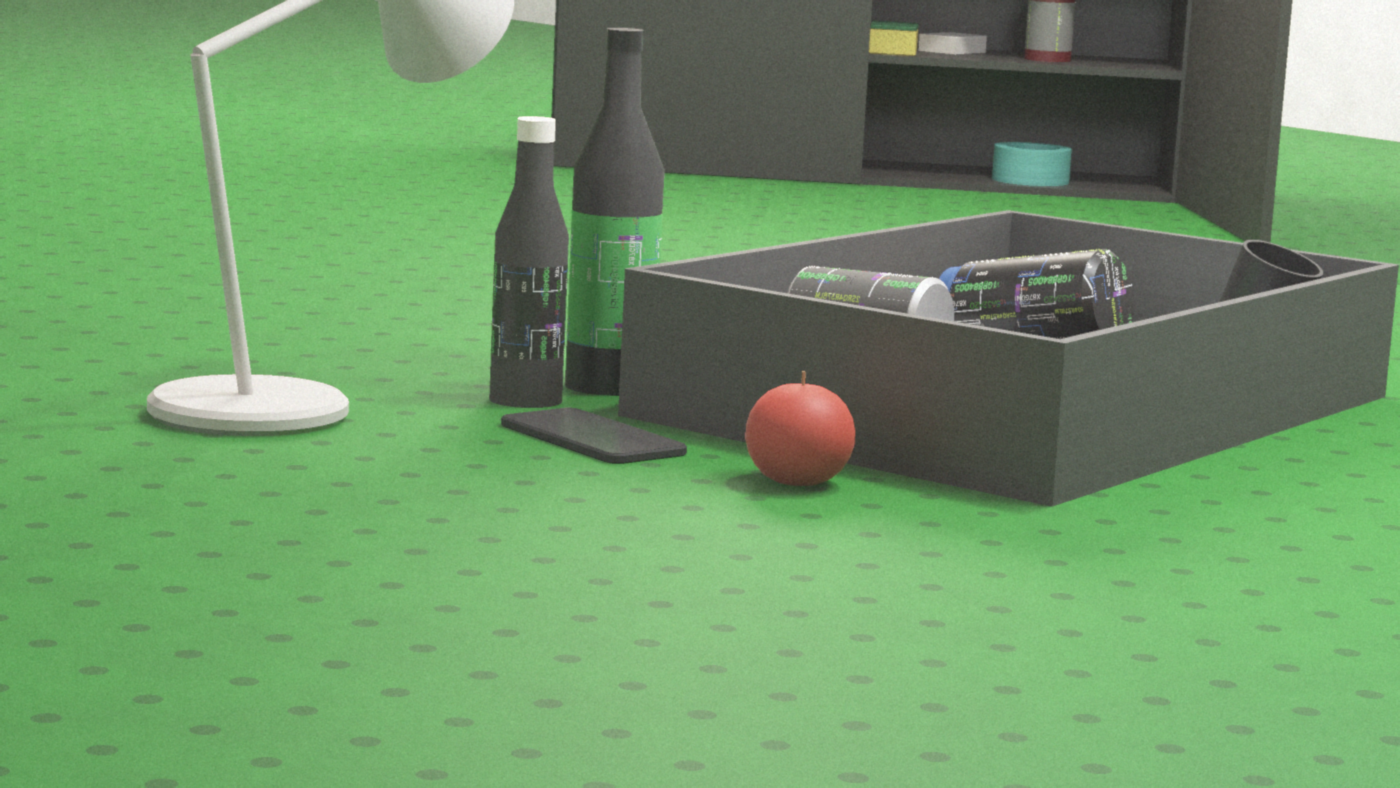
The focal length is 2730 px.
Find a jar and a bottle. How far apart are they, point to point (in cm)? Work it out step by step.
Jar: pixel (1043, 293), depth: about 214.4 cm
Bottle: pixel (611, 219), depth: about 224.6 cm
Offset across the image: about 34.9 cm
Depth offset = 224.6 - 214.4 = 10.2 cm
Distance = sqrt(offset across the image^2 + depth offset^2) = sqrt(34.9^2 + 10.2^2) = 36.4 cm
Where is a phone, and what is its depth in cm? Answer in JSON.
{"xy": [594, 435], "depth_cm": 208.5}
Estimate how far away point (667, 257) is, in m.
3.038
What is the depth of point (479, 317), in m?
2.607
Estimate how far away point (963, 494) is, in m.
1.991
